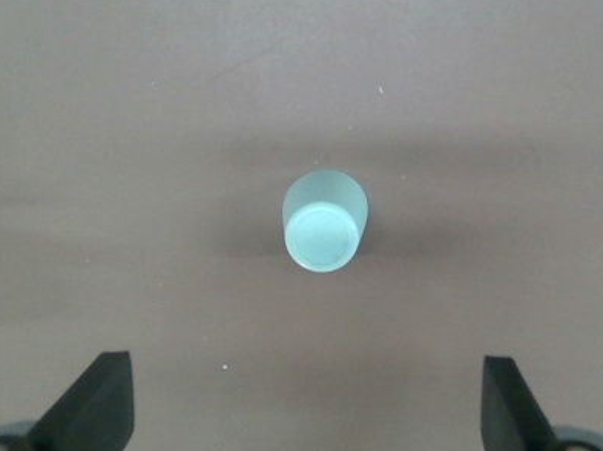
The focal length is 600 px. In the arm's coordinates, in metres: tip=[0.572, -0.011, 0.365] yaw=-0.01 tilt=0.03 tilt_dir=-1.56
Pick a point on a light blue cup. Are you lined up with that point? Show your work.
Light blue cup: pixel (326, 206)
Where the gripper would land: (335, 162)
Gap right in the image ≈ -0.006 m
Gap up in the image ≈ -0.020 m
Image right, in the arm's axes = (cos(yaw), sin(yaw)) = (cos(-0.01), sin(-0.01)) = (1.000, -0.010)
Image up, in the arm's axes = (-sin(yaw), cos(yaw)) = (0.010, 1.000)
Move = gap right × image right + gap up × image up = -0.006 × (1.000, -0.010) + (-0.020) × (0.010, 1.000) = (-0.006, -0.020) m
New position = tip + move = (0.572, -0.011) + (-0.006, -0.020) = (0.566, -0.031) m
Length of the move = √((-0.006)² + (-0.020)²) = 0.021 m
Lined up (within 0.02 m)? 0.021 ≥ 0.02, so no
